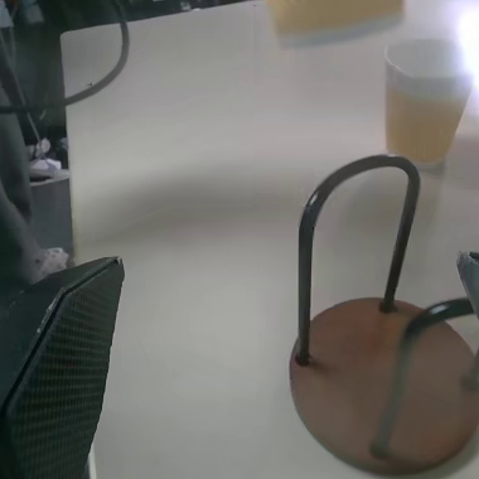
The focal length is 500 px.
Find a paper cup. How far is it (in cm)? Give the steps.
Location: (427, 75)
Edge pixels: (428, 39), (430, 166)
Span in pixels = sqrt((430 - 428)^2 + (166 - 39)^2) = 127 px
True span ≈ 10.2 cm
Depth = focal length * true span / span in pixels = 500 * 10.2 / 127 = 40.2 cm
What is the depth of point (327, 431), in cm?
25.5
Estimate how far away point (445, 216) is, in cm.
36.9
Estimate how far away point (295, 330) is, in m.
0.308
